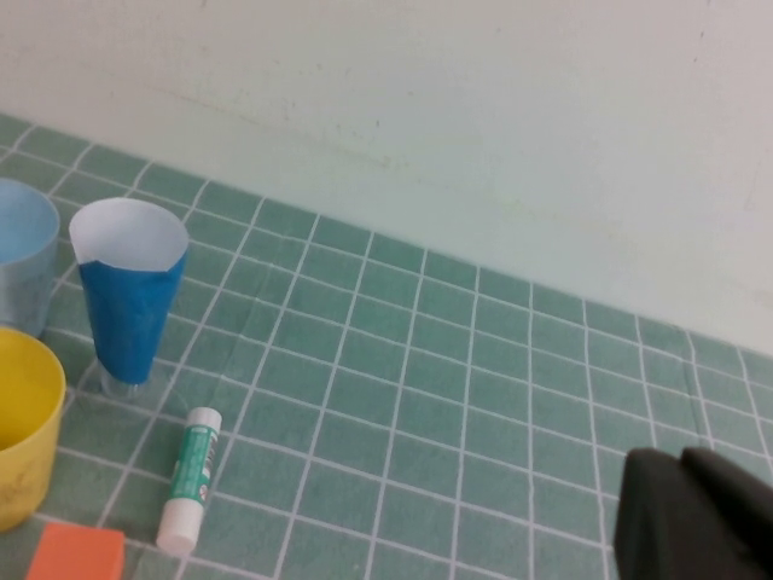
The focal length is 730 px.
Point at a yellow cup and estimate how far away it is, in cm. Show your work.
Pixel: (33, 383)
Opposite edges: (32, 338), (32, 512)
Size in the image = 512 − 338 = 174 px
Real size ≈ 8.8 cm
Distance = focal length × real size / size in the image = 730 × 8.8 / 174 = 36.9 cm
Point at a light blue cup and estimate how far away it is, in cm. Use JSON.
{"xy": [28, 212], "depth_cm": 43.5}
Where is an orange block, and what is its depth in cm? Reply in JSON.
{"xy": [74, 552], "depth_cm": 33.0}
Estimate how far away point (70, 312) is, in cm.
47.4
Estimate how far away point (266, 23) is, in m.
0.53
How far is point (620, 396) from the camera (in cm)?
56.2
